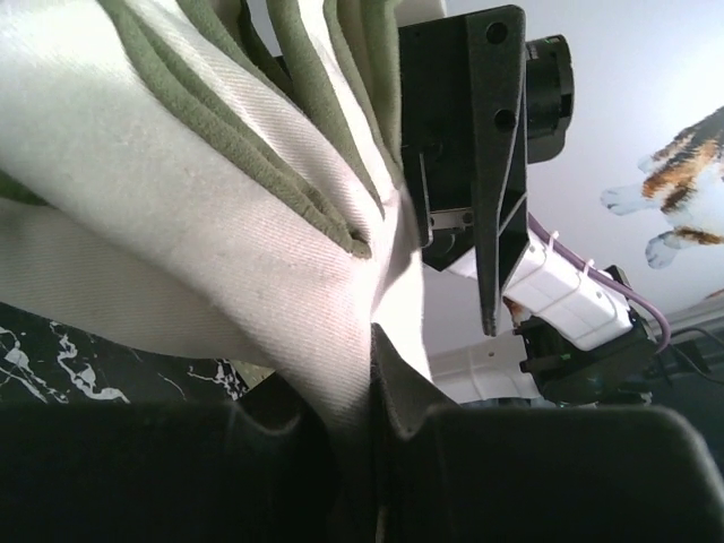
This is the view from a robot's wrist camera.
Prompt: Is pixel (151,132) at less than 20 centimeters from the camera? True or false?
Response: true

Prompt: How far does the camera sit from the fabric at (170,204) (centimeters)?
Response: 8.8 centimeters

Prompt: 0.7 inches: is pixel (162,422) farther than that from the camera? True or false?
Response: true

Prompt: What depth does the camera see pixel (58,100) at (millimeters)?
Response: 84 millimeters

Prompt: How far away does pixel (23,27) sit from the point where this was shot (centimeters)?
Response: 8.5 centimeters

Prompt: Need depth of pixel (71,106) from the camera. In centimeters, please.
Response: 8.5 centimeters

